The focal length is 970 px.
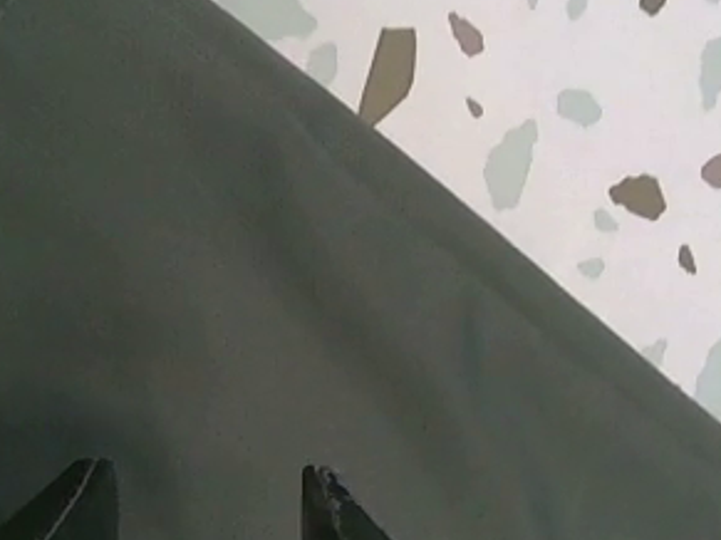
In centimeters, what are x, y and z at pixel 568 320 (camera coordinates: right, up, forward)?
(4.9, -1.2, 23.5)

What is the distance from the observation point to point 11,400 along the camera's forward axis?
16.7cm

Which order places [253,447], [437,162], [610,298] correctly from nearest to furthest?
[253,447] → [437,162] → [610,298]

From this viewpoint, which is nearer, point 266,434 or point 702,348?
point 266,434

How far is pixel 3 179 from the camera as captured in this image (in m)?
0.164

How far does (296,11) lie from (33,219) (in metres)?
0.068

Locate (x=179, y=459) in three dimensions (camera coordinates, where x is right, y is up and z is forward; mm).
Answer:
(-36, -37, 186)

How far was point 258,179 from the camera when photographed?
0.192 m

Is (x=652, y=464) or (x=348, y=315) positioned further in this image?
(x=652, y=464)

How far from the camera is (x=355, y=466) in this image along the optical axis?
0.208m

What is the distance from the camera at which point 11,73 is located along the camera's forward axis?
16.4 centimetres

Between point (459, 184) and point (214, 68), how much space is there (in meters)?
0.064

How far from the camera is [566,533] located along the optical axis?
0.241 m

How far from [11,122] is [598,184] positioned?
0.460ft

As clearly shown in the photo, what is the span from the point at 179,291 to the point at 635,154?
0.124m

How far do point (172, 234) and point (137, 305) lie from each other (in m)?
0.015

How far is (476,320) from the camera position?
22.1 cm

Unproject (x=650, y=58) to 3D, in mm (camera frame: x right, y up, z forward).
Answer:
(70, 51, 247)

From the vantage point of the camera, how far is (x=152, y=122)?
0.179 m

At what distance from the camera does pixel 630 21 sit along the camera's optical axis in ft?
0.799

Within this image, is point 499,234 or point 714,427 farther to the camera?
point 714,427

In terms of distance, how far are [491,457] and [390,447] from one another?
0.029 meters

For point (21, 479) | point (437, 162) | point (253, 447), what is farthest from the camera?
point (437, 162)
